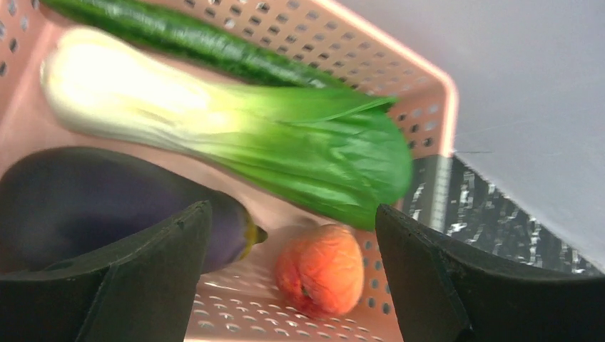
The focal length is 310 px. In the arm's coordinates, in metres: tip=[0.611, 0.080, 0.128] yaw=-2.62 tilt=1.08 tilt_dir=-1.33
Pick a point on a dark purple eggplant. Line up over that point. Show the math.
Dark purple eggplant: pixel (85, 195)
Where the gripper would land: (245, 212)
Error right in the picture ≈ -0.093 m
Error up in the picture ≈ 0.007 m
Picture right, in the arm's axes = (cos(yaw), sin(yaw)) = (cos(-2.62), sin(-2.62)) = (-0.867, -0.498)
Picture up, in the arm's axes = (-sin(yaw), cos(yaw)) = (0.498, -0.867)
Move = error right × picture right + error up × picture up = -0.093 × (-0.867, -0.498) + 0.007 × (0.498, -0.867) = (0.084, 0.040) m
New position = tip + move = (0.611, 0.080) + (0.084, 0.040) = (0.695, 0.120) m
Length of the move = √(0.084² + 0.040²) = 0.093 m
Lined up before the move (within 0.02 m)? 0.093 ≥ 0.02, so no
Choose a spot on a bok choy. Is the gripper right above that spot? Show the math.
Bok choy: pixel (312, 142)
Where the gripper would land: (245, 212)
Error right in the picture ≈ 0.046 m
Error up in the picture ≈ 0.051 m
Picture right, in the arm's axes = (cos(yaw), sin(yaw)) = (cos(-2.62), sin(-2.62)) = (-0.867, -0.498)
Picture up, in the arm's axes = (-sin(yaw), cos(yaw)) = (0.498, -0.867)
Move = error right × picture right + error up × picture up = 0.046 × (-0.867, -0.498) + 0.051 × (0.498, -0.867) = (-0.014, -0.067) m
New position = tip + move = (0.611, 0.080) + (-0.014, -0.067) = (0.597, 0.013) m
Length of the move = √((-0.014)² + (-0.067)²) = 0.068 m
Lined up (within 0.02 m)? 0.068 ≥ 0.02, so no
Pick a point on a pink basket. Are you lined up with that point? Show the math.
Pink basket: pixel (314, 31)
Where the gripper would land: (245, 212)
Error right in the picture ≈ 0.043 m
Error up in the picture ≈ 0.135 m
Picture right, in the arm's axes = (cos(yaw), sin(yaw)) = (cos(-2.62), sin(-2.62)) = (-0.867, -0.498)
Picture up, in the arm's axes = (-sin(yaw), cos(yaw)) = (0.498, -0.867)
Move = error right × picture right + error up × picture up = 0.043 × (-0.867, -0.498) + 0.135 × (0.498, -0.867) = (0.030, -0.138) m
New position = tip + move = (0.611, 0.080) + (0.030, -0.138) = (0.641, -0.058) m
Length of the move = √(0.030² + (-0.138)²) = 0.141 m
Lined up (within 0.02 m)? 0.141 ≥ 0.02, so no
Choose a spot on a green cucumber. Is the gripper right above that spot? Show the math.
Green cucumber: pixel (154, 26)
Where the gripper would land: (245, 212)
Error right in the picture ≈ -0.065 m
Error up in the picture ≈ 0.130 m
Picture right, in the arm's axes = (cos(yaw), sin(yaw)) = (cos(-2.62), sin(-2.62)) = (-0.867, -0.498)
Picture up, in the arm's axes = (-sin(yaw), cos(yaw)) = (0.498, -0.867)
Move = error right × picture right + error up × picture up = -0.065 × (-0.867, -0.498) + 0.130 × (0.498, -0.867) = (0.121, -0.080) m
New position = tip + move = (0.611, 0.080) + (0.121, -0.080) = (0.732, 0.000) m
Length of the move = √(0.121² + (-0.080)²) = 0.145 m
Lined up (within 0.02 m)? 0.145 ≥ 0.02, so no
